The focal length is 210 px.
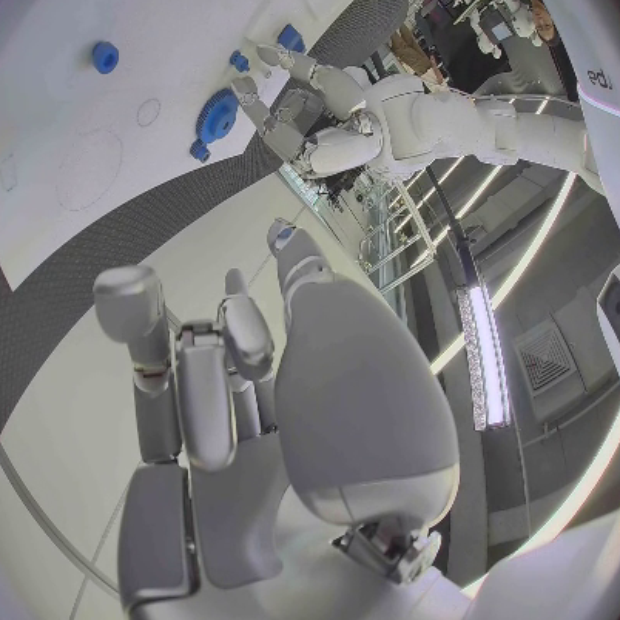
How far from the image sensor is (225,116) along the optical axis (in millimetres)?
191

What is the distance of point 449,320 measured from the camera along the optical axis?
78.92 inches

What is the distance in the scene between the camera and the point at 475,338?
1.705ft

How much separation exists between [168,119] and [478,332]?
0.784 m

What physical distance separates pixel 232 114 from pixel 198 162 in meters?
0.084

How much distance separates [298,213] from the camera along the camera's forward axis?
1062 millimetres

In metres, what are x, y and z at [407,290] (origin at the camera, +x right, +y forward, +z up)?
(1.285, 2.558, 0.199)

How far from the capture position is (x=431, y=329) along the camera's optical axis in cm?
211.4

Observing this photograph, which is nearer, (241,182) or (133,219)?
(133,219)

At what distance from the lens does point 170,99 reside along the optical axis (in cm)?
12.2

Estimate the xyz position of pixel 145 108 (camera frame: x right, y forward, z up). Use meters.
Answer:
(-0.134, 0.106, 0.135)

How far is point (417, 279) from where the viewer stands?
257.3 centimetres

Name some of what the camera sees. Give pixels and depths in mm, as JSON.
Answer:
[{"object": "gear", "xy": [218, 111], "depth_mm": 181}]

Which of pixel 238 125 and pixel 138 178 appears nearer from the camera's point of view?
pixel 138 178

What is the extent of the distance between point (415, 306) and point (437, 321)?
349 millimetres

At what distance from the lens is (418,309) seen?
2345 millimetres

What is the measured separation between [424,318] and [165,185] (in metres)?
2.552

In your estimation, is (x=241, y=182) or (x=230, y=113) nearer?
(x=230, y=113)
